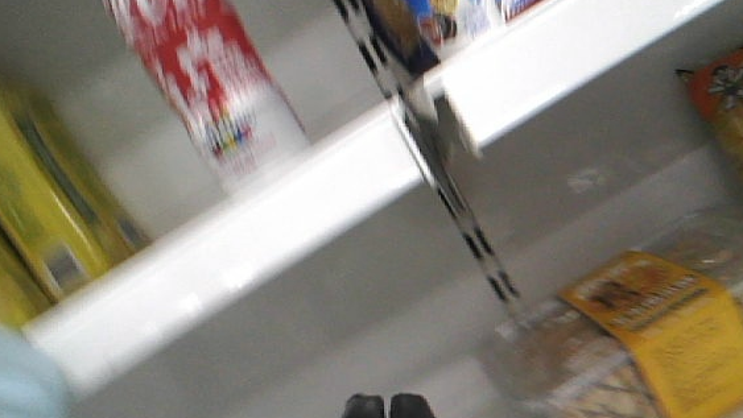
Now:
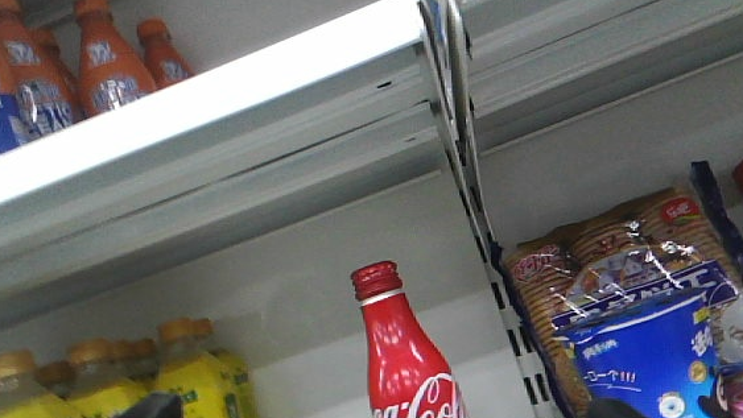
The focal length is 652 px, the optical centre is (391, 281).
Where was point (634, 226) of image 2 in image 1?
out of view
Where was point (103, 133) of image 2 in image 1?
out of view
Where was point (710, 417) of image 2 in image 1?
out of view
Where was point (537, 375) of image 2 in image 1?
[371, 38]
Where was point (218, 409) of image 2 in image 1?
[4, 136]
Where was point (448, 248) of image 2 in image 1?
out of view
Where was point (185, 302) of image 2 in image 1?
out of view
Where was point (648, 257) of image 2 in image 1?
out of view
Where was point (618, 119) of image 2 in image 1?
out of view
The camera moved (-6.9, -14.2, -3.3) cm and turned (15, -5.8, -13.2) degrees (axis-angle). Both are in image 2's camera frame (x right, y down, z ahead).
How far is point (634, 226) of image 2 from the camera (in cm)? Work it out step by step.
Match in image 1: out of view, so can't triangulate
Depth ≈ 56.8 cm
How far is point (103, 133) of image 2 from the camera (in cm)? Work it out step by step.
Match in image 1: out of view, so can't triangulate
Depth ≈ 32.6 cm
